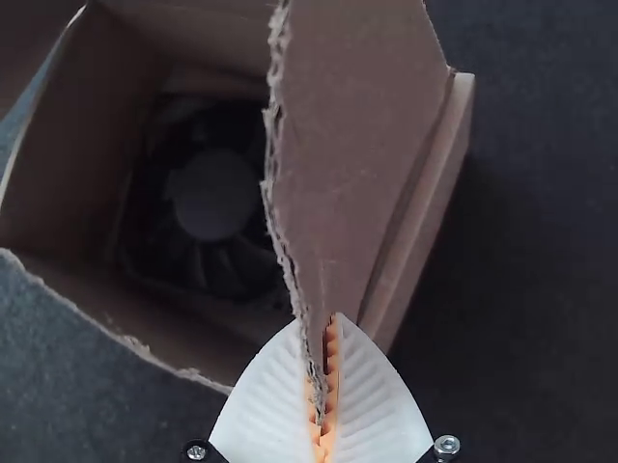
Distance of the fan at (208, 217) from camera < 6 inches? (Y/N)
N
Based on this photo, what's the distance between the spot at pixel (598, 223) and the fan at (208, 217)? I need it in inches.
7.6
The spot at pixel (455, 370) — depth? I need it in inches.
9.0
Is the spot at pixel (101, 227) more distant from the camera than 5.9 inches? (Y/N)
Y
distance camera the spot at pixel (26, 353)
I need it in inches.
11.4
What is the distance between the camera and the spot at pixel (128, 64)? I need it in inches.
9.5
The spot at pixel (455, 370) from the spot at pixel (128, 64), distance? I need it in inches.
8.6
